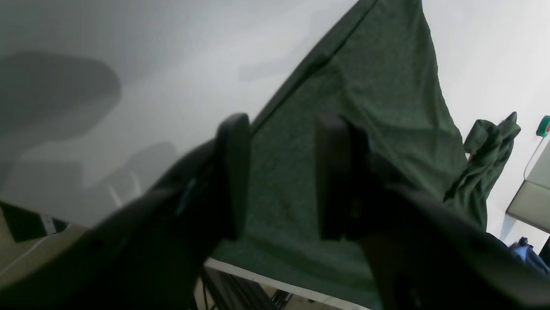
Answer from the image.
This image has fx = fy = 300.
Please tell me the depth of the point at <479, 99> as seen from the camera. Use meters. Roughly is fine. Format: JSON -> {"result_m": 0.42}
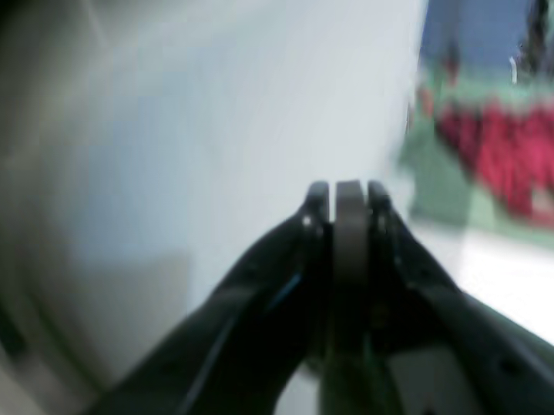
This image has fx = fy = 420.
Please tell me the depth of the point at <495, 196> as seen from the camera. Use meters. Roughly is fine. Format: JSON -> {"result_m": 0.72}
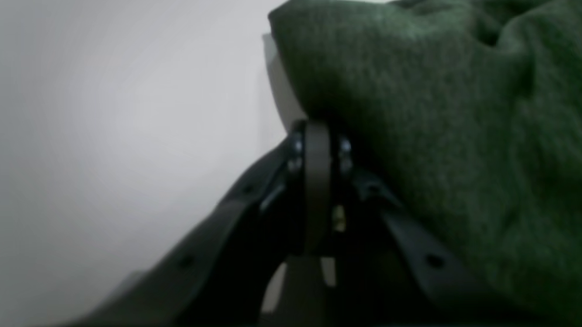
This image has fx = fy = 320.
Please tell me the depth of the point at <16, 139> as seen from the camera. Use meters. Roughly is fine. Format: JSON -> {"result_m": 0.12}
